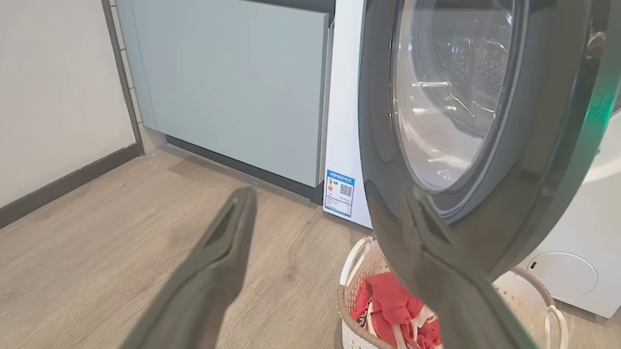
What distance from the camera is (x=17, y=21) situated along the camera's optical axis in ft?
2.47

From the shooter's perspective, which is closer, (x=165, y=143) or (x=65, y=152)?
(x=65, y=152)

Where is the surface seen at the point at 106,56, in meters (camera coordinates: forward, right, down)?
(0.936, -0.516, -0.299)

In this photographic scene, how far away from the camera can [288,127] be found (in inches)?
31.34

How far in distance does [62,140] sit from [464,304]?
3.561 feet

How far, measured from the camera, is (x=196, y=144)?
101.4cm

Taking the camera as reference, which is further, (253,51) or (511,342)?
(253,51)

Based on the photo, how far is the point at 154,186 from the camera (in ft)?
3.35

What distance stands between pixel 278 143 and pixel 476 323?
790 millimetres

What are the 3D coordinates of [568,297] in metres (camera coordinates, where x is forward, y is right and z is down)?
(0.648, 0.481, 0.232)

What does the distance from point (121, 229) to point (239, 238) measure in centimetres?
90.2

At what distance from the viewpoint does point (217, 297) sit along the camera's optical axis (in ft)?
0.26

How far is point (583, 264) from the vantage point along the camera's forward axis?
1.956 ft

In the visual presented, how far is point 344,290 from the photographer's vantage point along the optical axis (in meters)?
0.54

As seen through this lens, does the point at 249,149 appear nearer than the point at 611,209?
No

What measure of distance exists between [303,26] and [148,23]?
432mm

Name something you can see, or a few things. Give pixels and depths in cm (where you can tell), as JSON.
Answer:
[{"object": "door", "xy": [531, 121]}, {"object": "dark baseboard", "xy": [2, 217], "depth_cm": 87.3}]

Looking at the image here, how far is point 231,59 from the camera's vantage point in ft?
2.56
